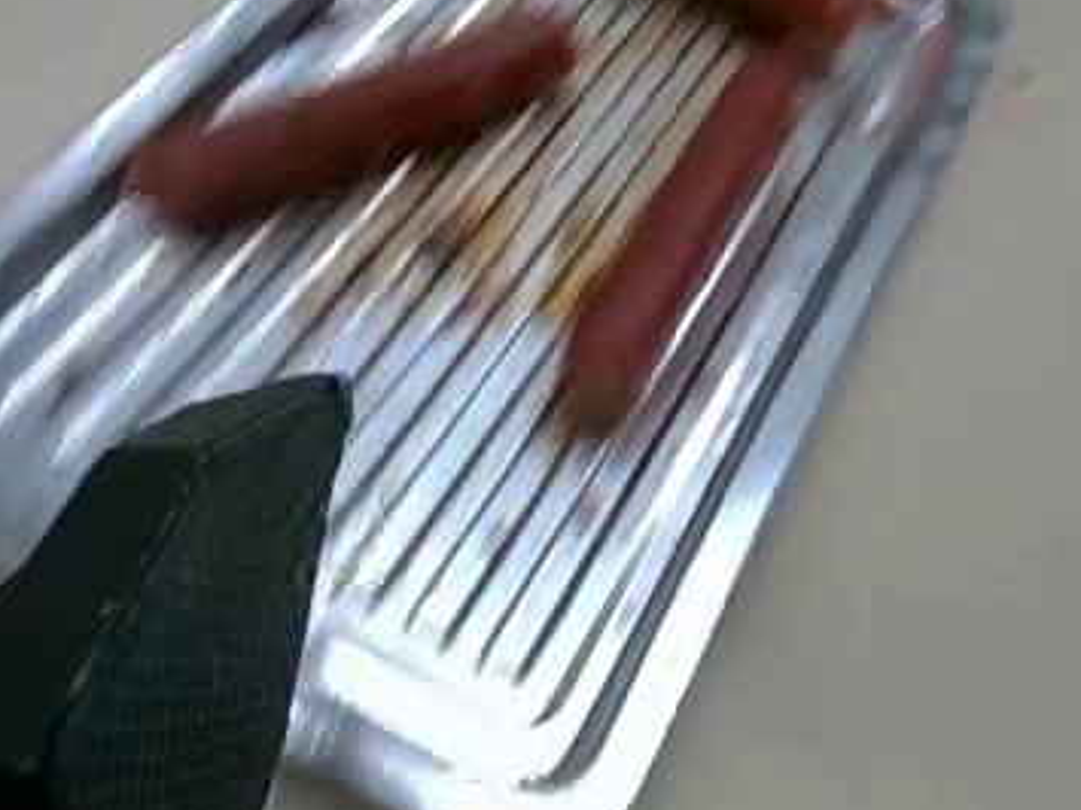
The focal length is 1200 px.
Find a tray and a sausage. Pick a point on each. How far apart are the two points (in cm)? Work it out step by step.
Tray: at (525, 583), depth ≈ 18.6 cm
Sausage: at (211, 175), depth ≈ 20.5 cm
Offset across the image ≈ 8.7 cm
Depth offset = 20.5 − 18.6 = 1.9 cm
Total distance = √(offset across the image² + depth offset²) = √(8.7² + 1.9²) = 8.9 cm
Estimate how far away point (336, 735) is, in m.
0.166
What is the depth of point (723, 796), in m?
0.173
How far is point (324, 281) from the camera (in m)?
0.209
